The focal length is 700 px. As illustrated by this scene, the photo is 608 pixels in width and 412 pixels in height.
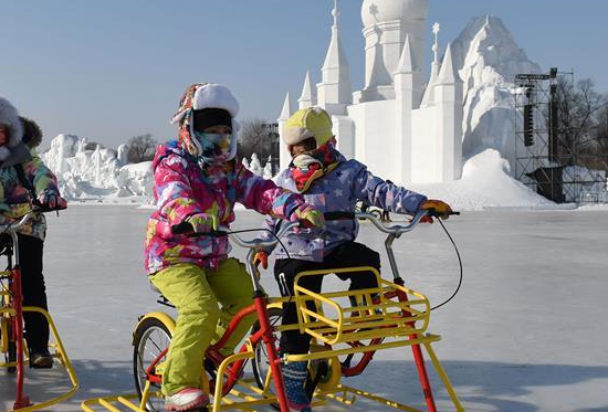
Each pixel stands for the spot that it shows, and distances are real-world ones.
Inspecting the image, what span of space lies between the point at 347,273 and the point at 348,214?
0.32 metres

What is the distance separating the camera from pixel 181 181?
3434 millimetres

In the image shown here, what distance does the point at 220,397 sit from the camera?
2888 mm

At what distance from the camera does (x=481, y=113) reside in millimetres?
46787

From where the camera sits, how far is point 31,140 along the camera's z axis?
16.0 feet

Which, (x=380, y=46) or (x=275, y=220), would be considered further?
(x=380, y=46)

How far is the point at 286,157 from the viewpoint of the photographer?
151 feet

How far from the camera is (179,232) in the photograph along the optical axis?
3272 mm

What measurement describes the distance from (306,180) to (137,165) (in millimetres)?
65612

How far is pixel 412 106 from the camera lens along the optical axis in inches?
1761

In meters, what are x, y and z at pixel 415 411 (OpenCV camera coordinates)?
(0.56, 1.04, 3.56)

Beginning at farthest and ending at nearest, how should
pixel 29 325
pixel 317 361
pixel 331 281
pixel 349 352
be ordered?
pixel 331 281, pixel 29 325, pixel 317 361, pixel 349 352

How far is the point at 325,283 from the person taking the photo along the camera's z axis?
8783 millimetres

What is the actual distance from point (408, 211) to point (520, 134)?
44812 millimetres

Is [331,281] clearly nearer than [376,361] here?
No

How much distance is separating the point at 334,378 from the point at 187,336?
100cm

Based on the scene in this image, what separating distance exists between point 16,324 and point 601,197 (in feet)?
148

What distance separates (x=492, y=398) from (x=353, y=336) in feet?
6.28

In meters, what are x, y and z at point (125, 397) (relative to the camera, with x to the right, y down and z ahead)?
(-0.98, 1.05, 3.84)

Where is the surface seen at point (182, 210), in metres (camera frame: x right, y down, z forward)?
(-0.57, 0.02, 3.28)

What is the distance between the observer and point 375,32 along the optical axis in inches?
1890

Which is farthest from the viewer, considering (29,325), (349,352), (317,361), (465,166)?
(465,166)
